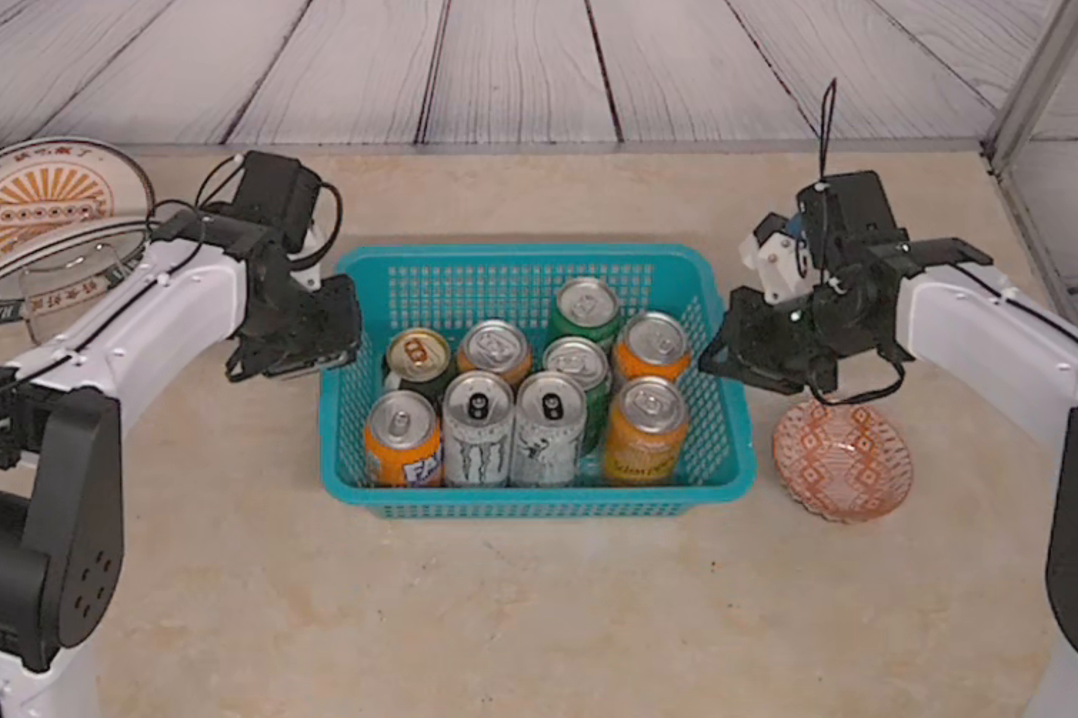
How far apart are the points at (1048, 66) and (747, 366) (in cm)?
58.8
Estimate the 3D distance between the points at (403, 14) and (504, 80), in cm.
14.5
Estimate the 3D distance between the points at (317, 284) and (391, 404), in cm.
11.6
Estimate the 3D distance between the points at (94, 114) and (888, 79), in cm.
89.8
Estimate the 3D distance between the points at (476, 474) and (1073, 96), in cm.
79.0
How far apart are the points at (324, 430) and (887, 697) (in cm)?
49.1
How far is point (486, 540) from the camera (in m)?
0.928
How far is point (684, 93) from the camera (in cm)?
121.3
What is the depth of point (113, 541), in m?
0.547
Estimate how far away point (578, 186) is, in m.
1.222
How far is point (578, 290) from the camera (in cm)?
95.7
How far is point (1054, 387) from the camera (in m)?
0.553
